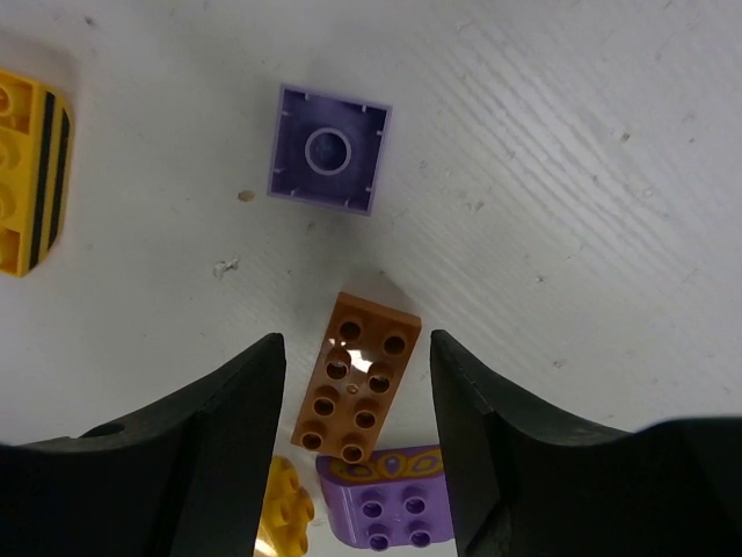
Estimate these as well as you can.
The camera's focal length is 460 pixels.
From the camera's view, which way should the yellow-orange lego @ <35, 115> not be slid if it is meant to get closer to the brown lego @ <369, 341> sideways: left or right?
Options: right | left
Answer: left
Trimming the picture from its left side, which would disappear sooner: the brown lego @ <369, 341> or the yellow-orange lego @ <35, 115>?
Options: the yellow-orange lego | the brown lego
Answer: the yellow-orange lego
If the items were listed from top to bottom as they appear in the image, would the yellow-orange lego @ <35, 115> come before the brown lego @ <369, 341>?
Options: yes | no
Answer: yes
